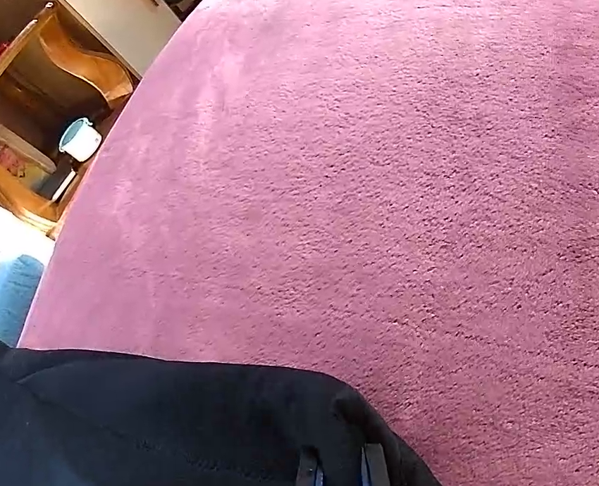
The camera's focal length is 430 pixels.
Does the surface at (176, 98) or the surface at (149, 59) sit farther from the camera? the surface at (149, 59)
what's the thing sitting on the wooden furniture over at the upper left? a small white and light blue container
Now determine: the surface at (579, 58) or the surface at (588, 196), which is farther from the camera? the surface at (579, 58)
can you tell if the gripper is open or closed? it looks slightly open, with a small gap between the two tips at the bottom edge.
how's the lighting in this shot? it's bright, with the left edge washed out in places.
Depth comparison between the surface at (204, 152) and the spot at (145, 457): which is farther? the surface at (204, 152)
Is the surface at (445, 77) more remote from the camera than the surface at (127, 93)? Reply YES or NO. NO
